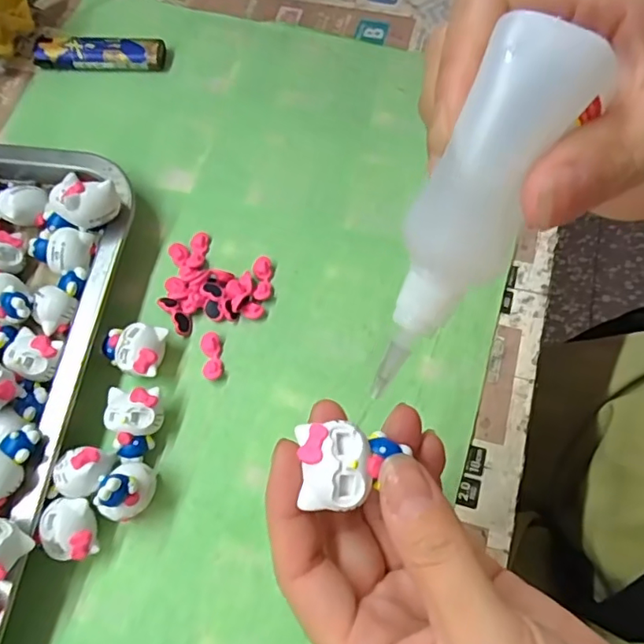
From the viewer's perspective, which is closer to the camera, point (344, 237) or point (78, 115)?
point (344, 237)

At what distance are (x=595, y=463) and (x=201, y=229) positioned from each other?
271 millimetres

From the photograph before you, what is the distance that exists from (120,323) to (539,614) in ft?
0.729

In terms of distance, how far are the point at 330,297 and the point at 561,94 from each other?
17.1 centimetres

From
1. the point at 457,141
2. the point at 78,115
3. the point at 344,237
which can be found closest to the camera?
the point at 457,141

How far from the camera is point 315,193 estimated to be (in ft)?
1.001

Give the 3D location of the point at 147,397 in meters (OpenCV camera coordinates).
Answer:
(-0.080, 0.034, 0.248)

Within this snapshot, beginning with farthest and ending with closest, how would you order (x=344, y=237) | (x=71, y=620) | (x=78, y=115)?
(x=78, y=115)
(x=344, y=237)
(x=71, y=620)

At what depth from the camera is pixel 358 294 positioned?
0.910 feet

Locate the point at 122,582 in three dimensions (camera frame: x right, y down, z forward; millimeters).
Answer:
(-88, 114, 238)

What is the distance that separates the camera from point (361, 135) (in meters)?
0.314

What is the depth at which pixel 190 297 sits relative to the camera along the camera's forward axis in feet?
0.897

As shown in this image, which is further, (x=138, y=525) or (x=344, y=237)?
(x=344, y=237)

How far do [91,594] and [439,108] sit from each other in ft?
0.784

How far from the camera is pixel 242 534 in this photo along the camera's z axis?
0.242 m

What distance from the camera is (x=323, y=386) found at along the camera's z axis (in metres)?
0.262

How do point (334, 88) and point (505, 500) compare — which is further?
point (334, 88)

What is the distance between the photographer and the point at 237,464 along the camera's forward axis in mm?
253

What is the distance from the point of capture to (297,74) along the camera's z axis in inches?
13.03

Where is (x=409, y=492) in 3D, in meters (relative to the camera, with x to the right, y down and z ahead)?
(0.024, 0.047, 0.149)

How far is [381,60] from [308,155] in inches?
3.14

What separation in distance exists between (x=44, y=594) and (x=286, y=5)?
0.357m

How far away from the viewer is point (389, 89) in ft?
1.063
